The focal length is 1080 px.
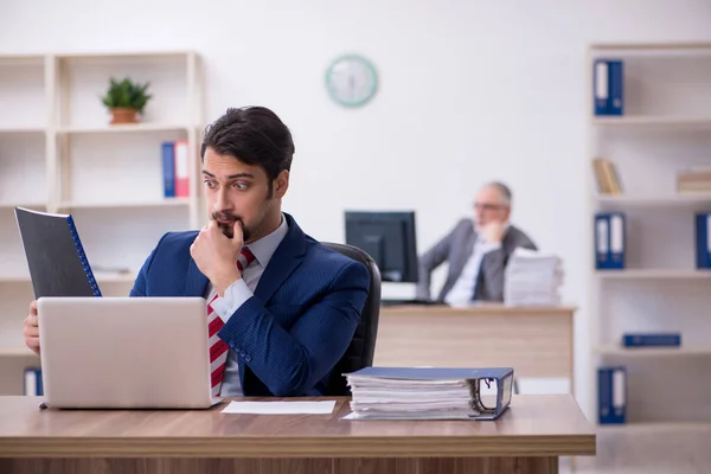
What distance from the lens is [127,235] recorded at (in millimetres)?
6383

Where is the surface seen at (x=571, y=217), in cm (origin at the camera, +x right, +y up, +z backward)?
(125, 11, -624)

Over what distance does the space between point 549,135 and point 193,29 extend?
7.12 ft

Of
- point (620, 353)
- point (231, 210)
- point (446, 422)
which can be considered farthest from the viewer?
point (620, 353)

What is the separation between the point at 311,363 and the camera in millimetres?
2191

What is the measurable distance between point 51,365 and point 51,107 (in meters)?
4.45

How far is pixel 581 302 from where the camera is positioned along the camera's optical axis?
6266 millimetres

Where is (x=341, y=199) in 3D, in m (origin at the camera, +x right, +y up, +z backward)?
(-0.08, 0.22, -6.29)

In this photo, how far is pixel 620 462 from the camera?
4.97 meters

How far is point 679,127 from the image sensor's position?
619cm

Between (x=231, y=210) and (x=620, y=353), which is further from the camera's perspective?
(x=620, y=353)

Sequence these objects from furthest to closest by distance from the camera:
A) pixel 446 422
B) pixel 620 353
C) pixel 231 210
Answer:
1. pixel 620 353
2. pixel 231 210
3. pixel 446 422

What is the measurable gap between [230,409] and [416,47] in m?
4.59

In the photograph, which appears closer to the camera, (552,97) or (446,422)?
(446,422)

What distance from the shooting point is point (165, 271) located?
7.94 ft

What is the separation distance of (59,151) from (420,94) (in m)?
2.10

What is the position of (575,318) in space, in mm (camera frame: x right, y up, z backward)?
(1287, -475, -6301)

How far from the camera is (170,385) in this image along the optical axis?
1903 millimetres

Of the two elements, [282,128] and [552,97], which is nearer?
[282,128]

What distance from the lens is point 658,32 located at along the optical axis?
6191 millimetres

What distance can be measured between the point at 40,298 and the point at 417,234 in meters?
4.42

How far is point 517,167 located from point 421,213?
615 mm

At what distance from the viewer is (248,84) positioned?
6312 millimetres
